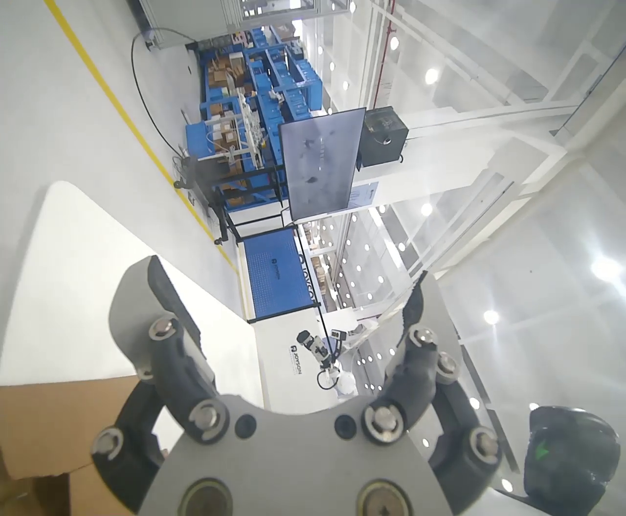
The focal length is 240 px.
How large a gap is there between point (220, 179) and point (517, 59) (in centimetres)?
355.6

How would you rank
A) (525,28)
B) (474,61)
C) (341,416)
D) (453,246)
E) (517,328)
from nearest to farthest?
(341,416), (525,28), (474,61), (517,328), (453,246)

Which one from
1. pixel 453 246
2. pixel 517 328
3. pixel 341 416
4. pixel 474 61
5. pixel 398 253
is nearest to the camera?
pixel 341 416

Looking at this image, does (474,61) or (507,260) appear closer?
(474,61)

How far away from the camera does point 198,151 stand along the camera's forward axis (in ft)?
8.663

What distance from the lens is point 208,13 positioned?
2067 mm

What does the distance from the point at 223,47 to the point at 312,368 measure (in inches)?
247.13

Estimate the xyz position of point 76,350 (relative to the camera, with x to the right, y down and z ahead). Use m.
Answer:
(-0.224, 0.088, 0.220)

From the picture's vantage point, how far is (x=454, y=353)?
8.2 centimetres

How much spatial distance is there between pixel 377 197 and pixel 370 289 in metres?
3.289

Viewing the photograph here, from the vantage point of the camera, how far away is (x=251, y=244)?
13.990ft

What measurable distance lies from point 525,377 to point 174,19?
6.755m

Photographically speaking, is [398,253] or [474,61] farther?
[398,253]

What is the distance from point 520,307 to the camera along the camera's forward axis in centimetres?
370.9

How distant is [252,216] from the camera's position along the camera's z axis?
374.9 cm

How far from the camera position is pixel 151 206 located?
64.07 inches

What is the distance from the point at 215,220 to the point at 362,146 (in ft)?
7.261

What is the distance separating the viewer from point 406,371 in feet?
0.232

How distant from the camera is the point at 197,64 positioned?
4292 mm

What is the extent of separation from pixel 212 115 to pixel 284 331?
351.5 centimetres

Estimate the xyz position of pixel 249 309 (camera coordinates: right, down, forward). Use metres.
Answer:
(-0.805, 0.754, 3.776)

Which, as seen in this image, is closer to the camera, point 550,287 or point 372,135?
point 372,135

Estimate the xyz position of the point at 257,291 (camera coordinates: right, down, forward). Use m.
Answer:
(-0.680, 0.482, 3.881)
